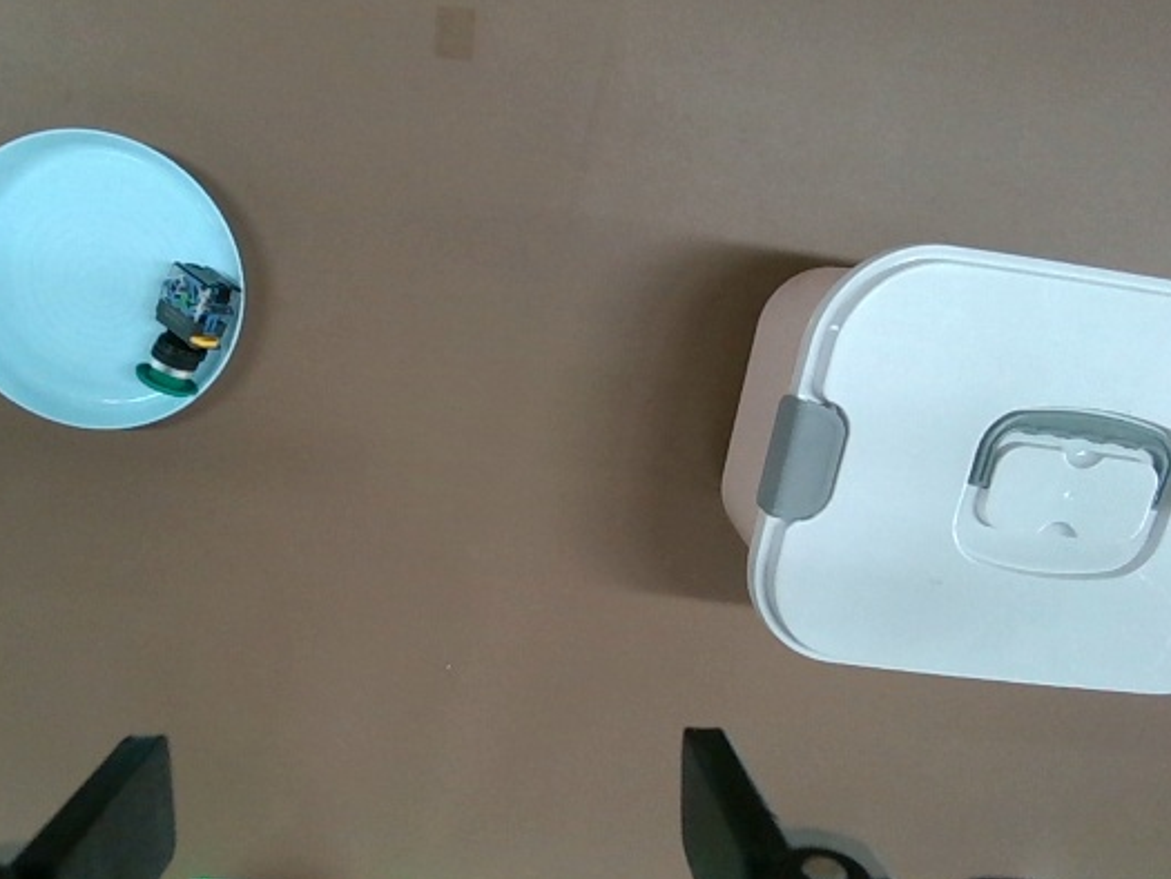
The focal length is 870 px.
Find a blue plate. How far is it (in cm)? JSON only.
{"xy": [61, 237], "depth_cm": 53.9}
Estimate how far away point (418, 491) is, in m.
0.605
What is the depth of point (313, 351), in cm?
57.4
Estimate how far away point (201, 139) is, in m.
0.533
